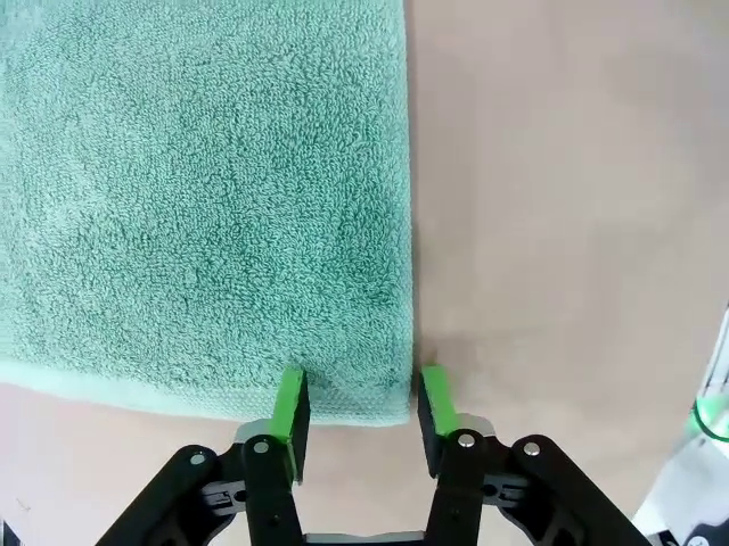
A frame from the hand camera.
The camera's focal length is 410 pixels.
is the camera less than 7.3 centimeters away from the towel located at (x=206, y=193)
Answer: no
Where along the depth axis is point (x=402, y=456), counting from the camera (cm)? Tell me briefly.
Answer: Maybe 17.2 centimeters.
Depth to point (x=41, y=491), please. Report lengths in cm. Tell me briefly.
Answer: Looks like 22.7 centimeters.
